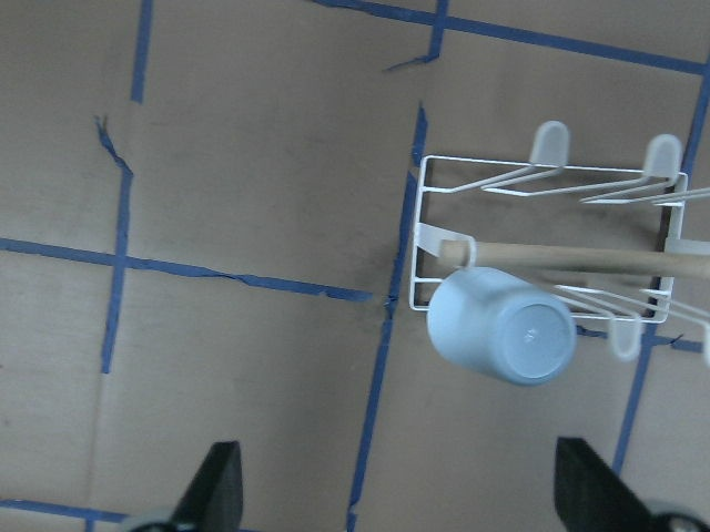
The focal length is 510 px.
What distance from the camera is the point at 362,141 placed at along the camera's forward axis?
43.4 cm

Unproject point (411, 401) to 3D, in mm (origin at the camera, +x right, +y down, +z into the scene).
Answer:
(45, 126, 465)

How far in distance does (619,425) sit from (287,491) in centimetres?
31.3

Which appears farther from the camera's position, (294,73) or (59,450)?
(59,450)

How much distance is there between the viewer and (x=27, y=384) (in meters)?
0.452

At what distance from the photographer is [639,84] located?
0.435 meters

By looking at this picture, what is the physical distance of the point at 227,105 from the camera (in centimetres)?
42.6

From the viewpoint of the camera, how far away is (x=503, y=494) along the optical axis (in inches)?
18.91

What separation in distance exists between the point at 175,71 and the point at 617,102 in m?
0.372

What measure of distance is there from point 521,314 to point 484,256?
1.90 inches

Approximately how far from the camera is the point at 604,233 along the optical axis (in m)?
0.451

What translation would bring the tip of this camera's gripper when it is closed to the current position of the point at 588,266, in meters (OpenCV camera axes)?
(0.111, -0.058, 0.116)

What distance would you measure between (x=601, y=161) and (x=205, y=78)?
13.49 inches

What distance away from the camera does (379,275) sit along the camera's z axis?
44.9 cm

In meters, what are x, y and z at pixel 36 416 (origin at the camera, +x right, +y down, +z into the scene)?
(-0.291, 0.137, 0.456)

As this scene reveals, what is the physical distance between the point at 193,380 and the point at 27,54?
11.98 inches

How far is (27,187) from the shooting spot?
0.429 meters

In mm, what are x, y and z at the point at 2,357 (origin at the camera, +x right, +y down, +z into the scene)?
(-315, 83, 448)

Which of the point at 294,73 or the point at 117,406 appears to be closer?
the point at 294,73

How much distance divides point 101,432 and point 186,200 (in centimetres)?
22.5

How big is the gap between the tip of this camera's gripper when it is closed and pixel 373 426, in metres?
0.320

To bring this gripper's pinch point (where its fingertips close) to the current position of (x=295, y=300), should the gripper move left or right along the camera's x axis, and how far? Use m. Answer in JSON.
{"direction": "left", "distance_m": 0.069}

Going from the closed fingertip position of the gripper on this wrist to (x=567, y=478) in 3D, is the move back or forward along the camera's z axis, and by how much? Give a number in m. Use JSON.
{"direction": "back", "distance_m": 0.023}

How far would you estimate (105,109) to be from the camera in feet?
1.389
